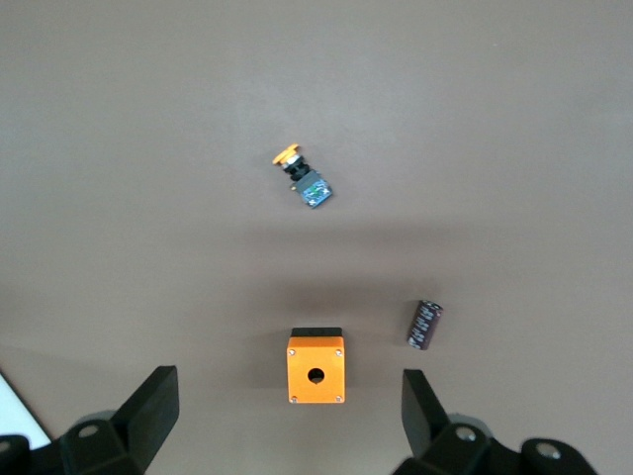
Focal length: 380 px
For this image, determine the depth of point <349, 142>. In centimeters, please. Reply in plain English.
The camera sees point <349, 142> at a depth of 49.0 centimeters.
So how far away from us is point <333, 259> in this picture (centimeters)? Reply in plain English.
Looking through the camera, point <333, 259> is about 52.1 centimeters away.
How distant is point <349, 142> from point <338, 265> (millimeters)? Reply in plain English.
The straight-line distance between point <338, 265> and point <349, 142> is 163 millimeters.
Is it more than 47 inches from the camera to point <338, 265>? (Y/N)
N
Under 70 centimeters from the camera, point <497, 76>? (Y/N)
Y
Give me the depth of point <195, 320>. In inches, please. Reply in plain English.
In camera coordinates, point <195, 320> has a depth of 21.4 inches.
